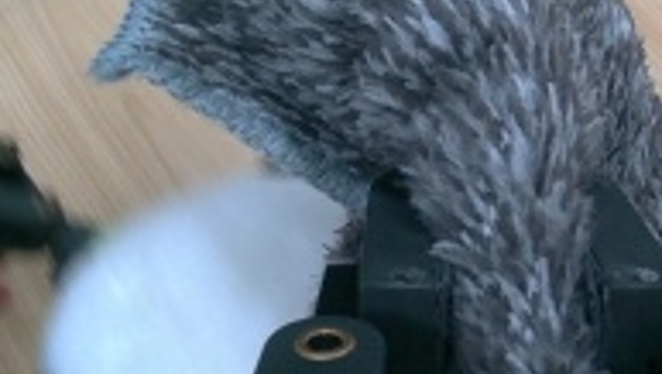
the spot at (392, 145) or the spot at (90, 358) farther away: spot at (90, 358)
viewer distance to the grey cloth at (420, 25) (centimeters): 8.9
lens-to-spot at (231, 166) distance (centimeters): 31.9
camera range to the spot at (94, 101) (centimeters): 34.8
camera-to-spot at (193, 132) distance (centimeters): 33.1
